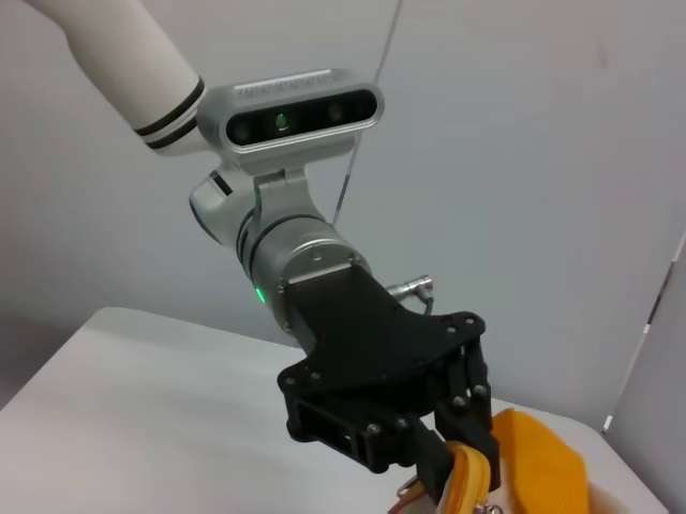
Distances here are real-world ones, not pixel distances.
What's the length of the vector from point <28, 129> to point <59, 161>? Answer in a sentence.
The vector from point <28, 129> to point <59, 161> has a length of 0.043 metres.

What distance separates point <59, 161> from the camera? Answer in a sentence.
The image puts point <59, 161> at a depth of 0.689 metres.

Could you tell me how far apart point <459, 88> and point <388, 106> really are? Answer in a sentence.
The distance from point <459, 88> to point <388, 106> is 0.079 metres.

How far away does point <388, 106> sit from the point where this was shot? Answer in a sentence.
From the viewpoint of this photo, point <388, 106> is 0.704 metres away.

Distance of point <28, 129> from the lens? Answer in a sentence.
The z-distance from the camera to point <28, 129> is 0.679 metres.

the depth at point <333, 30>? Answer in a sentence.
The z-distance from the camera to point <333, 30> is 0.678 metres.

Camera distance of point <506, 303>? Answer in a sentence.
From where the picture was taken, point <506, 303> is about 0.776 metres away.

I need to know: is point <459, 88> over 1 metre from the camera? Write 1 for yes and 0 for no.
0

